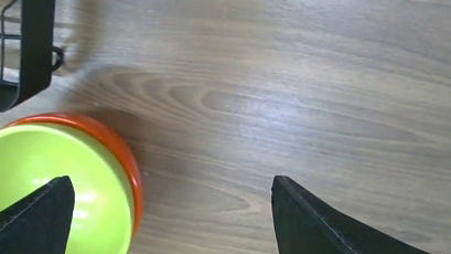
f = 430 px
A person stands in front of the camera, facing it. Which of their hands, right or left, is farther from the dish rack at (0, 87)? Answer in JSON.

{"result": "left"}

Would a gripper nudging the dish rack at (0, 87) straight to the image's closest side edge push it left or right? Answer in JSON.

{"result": "left"}

